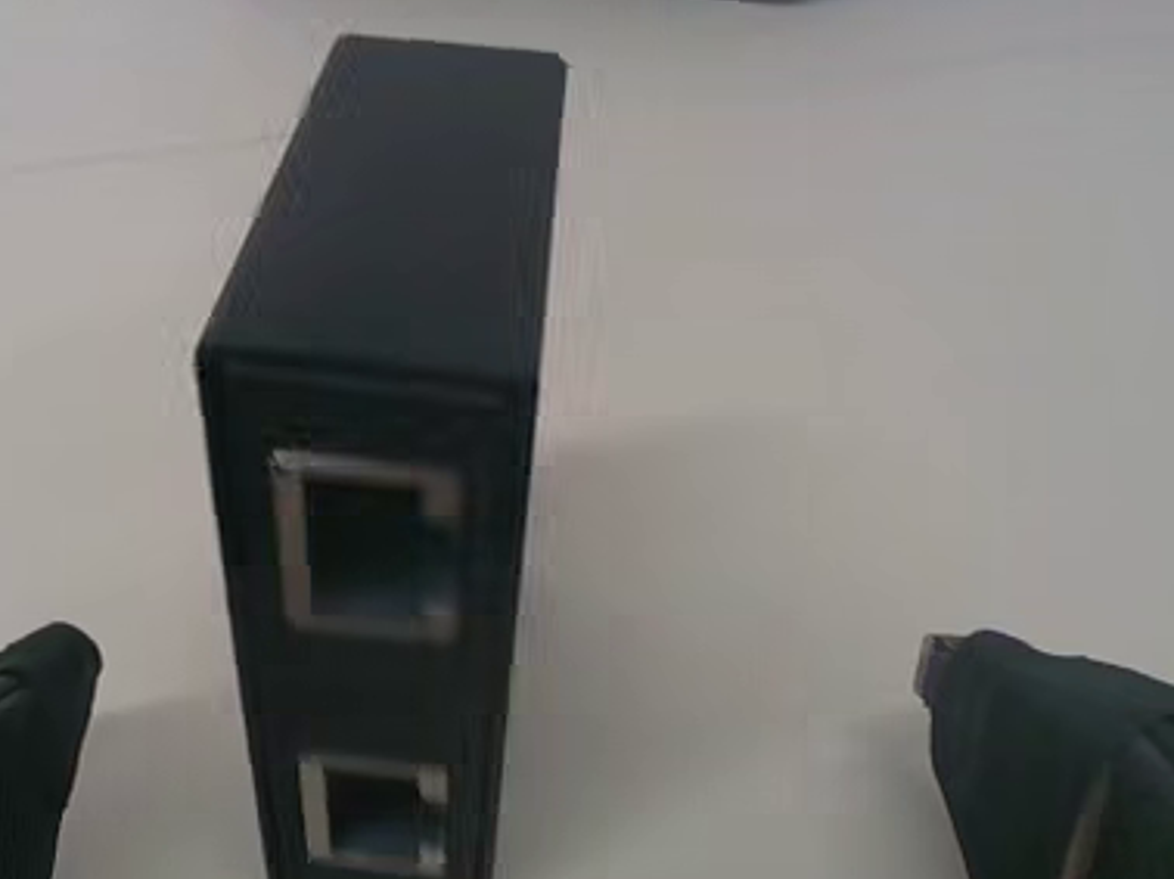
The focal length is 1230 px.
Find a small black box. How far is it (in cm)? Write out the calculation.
Pixel: (383, 442)
Edges: (205, 458), (530, 488)
Apparent size = sqrt((530 - 205)^2 + (488 - 458)^2) = 326 px
Real size: about 2.0 cm
Distance = focal length * real size / apparent size = 1230 * 2.0 / 326 = 7.5 cm
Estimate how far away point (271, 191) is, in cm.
8.2
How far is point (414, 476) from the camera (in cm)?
7.2
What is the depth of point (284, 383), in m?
0.070
